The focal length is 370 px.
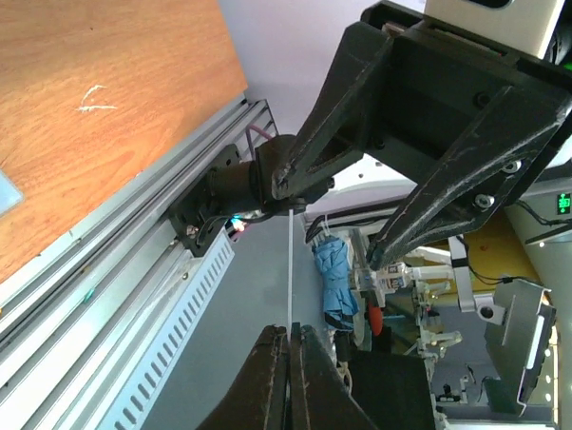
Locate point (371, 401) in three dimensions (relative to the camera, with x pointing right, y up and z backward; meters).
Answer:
(0.320, -0.703, -1.397)

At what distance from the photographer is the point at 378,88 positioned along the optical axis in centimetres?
16.5

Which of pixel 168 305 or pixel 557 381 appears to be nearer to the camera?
pixel 168 305

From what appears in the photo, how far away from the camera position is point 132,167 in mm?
358

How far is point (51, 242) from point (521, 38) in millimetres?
303

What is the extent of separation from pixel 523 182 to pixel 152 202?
0.326 meters

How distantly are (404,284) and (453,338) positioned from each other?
289.7 cm

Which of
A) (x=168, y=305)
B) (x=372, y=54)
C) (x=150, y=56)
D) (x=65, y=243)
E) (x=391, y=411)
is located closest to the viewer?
(x=372, y=54)

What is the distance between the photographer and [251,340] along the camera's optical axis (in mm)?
512

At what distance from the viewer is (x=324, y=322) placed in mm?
816

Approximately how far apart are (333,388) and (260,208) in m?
0.383

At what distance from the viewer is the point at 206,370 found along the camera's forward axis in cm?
40.9

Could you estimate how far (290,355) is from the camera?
76mm

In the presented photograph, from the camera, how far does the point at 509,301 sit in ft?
2.335

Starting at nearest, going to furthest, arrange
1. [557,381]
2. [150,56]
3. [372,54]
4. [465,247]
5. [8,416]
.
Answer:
[372,54] → [8,416] → [150,56] → [465,247] → [557,381]

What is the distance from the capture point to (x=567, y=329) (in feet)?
11.777

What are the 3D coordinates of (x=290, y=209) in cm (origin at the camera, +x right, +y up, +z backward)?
(0.5, 0.6, -43.0)

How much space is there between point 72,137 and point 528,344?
65.7cm

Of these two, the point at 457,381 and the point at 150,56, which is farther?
the point at 457,381

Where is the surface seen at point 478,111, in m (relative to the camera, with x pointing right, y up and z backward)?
(0.077, 0.041, -0.148)

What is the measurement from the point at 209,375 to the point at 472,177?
37.6 centimetres

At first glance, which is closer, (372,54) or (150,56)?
(372,54)

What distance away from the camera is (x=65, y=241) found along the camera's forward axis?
0.287m
